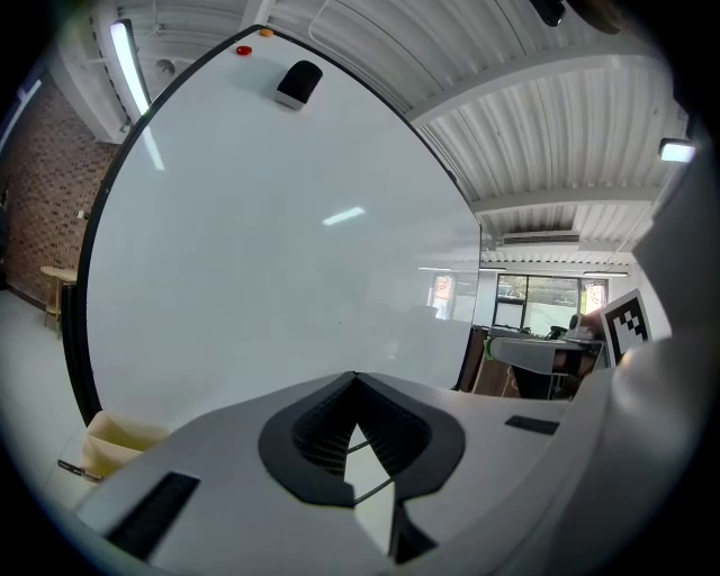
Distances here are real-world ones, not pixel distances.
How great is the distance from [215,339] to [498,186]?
125.22 inches

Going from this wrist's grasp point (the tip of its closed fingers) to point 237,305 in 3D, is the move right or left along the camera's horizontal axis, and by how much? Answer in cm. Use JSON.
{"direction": "left", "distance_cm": 15.8}

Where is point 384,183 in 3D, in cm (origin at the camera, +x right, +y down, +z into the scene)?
(5.5, -21.6, 33.0)

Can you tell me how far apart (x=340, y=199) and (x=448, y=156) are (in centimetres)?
234.0

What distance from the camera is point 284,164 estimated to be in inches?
8.03

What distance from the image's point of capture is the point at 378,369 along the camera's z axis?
35.2 cm

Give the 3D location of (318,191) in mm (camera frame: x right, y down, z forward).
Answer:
(-61, -145, 242)

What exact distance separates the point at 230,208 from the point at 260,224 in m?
0.043

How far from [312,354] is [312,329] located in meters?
0.043

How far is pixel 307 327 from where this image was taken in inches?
9.72

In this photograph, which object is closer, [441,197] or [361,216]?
[361,216]

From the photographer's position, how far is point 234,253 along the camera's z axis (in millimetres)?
180

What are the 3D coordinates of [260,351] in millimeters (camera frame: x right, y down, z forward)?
(-133, 91, 204)

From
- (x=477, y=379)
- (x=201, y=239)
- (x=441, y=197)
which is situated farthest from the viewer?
(x=477, y=379)

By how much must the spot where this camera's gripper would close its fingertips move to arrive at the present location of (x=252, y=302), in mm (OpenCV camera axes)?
(-143, -31, 87)

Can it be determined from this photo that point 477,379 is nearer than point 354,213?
No

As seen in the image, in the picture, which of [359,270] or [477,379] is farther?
[477,379]

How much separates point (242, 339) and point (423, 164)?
0.607 meters

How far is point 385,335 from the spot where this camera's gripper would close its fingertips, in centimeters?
25.9

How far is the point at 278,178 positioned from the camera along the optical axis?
7.97 inches

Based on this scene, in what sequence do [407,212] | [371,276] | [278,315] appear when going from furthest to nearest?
[407,212] > [371,276] > [278,315]

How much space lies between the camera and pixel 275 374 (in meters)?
0.216

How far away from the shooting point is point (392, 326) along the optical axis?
1.211 feet

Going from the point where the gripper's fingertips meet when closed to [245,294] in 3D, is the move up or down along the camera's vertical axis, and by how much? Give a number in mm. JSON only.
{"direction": "up", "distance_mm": 41}

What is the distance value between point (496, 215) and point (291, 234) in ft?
12.238

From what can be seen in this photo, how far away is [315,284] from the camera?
251mm

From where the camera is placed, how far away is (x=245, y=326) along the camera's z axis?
19.2 centimetres
